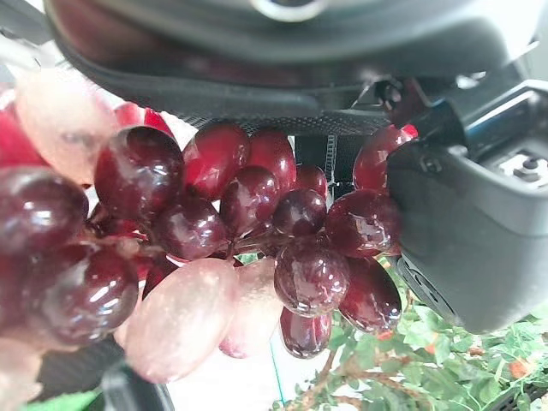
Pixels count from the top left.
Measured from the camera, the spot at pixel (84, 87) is 83 mm away.
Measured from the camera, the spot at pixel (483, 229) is 55 mm away.
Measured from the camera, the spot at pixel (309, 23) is 41 mm away.
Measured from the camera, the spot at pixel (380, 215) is 74 mm away.
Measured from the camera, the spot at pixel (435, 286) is 76 mm away.
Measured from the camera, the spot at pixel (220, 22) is 41 mm away.
